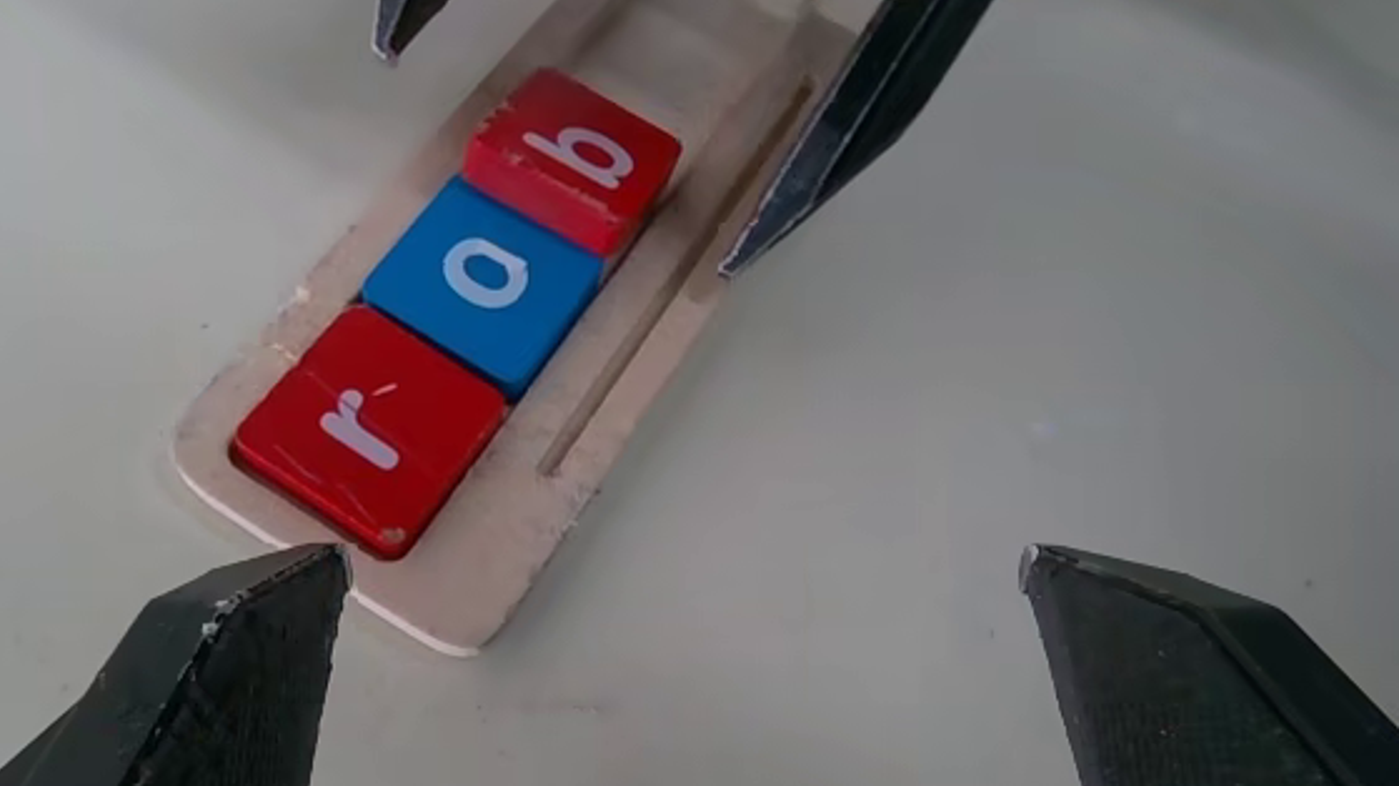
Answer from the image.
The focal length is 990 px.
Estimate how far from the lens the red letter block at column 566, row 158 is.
17.1 cm
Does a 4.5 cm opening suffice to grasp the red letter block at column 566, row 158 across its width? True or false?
True
